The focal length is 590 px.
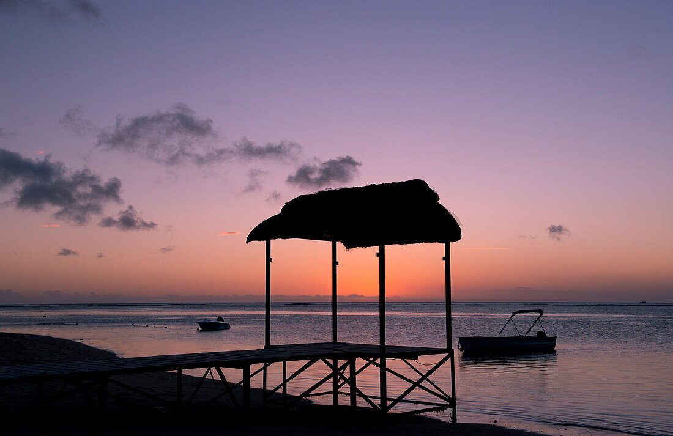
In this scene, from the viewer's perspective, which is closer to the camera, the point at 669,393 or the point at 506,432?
the point at 506,432

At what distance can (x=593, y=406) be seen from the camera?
18094 mm

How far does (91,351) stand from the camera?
3089 cm

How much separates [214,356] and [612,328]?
244 ft

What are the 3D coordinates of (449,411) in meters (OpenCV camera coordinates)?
(2.96, 5.05, 15.41)

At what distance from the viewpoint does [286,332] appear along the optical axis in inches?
2489

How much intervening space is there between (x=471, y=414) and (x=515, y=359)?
71.8 ft

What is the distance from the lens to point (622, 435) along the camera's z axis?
13586mm

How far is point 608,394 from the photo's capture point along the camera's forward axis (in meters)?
21.0

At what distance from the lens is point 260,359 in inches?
428

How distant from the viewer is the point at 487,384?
23438 millimetres

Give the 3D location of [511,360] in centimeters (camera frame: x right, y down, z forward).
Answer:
(1046, 850, 3528)

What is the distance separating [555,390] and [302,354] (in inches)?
560

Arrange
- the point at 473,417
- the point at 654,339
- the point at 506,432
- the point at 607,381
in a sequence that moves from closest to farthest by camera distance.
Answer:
the point at 506,432 → the point at 473,417 → the point at 607,381 → the point at 654,339

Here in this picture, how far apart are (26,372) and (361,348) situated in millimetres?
6509

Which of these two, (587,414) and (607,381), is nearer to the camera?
(587,414)

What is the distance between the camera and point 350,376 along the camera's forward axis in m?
12.8

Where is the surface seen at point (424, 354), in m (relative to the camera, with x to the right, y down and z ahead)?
(1.82, 2.81, 12.18)

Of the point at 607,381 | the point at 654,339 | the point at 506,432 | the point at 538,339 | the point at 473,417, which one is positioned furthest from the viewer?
the point at 654,339

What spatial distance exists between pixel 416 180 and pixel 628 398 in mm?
13820

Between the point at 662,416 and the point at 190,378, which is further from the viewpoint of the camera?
the point at 190,378

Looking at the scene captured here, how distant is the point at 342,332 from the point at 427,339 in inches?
499

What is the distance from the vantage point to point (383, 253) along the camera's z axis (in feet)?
35.8
